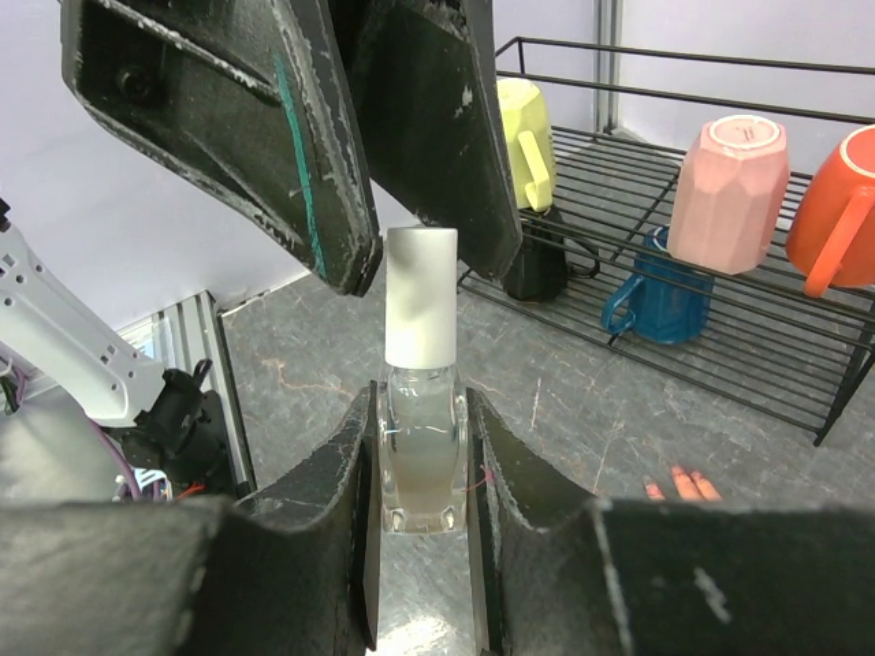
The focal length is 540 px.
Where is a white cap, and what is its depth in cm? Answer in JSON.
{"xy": [420, 267], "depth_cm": 11.0}
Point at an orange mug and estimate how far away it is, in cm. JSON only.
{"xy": [830, 242], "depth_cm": 37.7}
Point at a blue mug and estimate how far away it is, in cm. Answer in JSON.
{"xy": [666, 313], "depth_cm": 54.9}
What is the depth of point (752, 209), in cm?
40.6
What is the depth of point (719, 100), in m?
0.636
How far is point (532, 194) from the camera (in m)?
0.537
